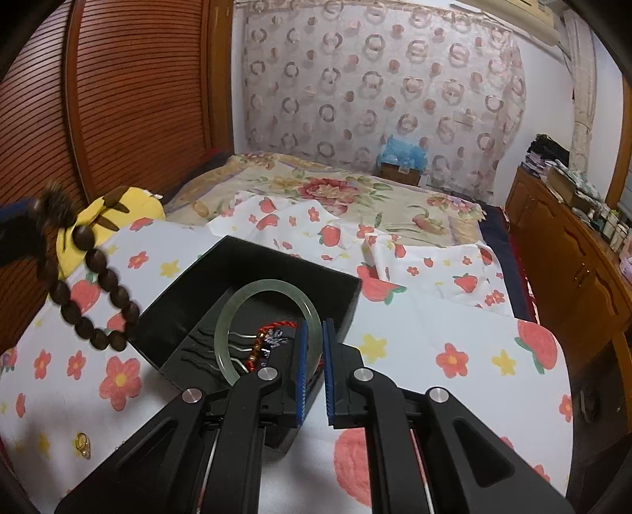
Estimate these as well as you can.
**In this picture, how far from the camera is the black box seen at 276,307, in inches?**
I'd estimate 8.7 in.

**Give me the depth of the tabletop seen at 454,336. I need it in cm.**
20.2 cm from the camera.

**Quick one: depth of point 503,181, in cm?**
It's roughly 146.5 cm from the lens.

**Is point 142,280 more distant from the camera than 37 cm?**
Nope

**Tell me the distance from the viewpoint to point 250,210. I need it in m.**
0.813 m.

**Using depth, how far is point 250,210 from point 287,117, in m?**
That's roughly 1.434 m.

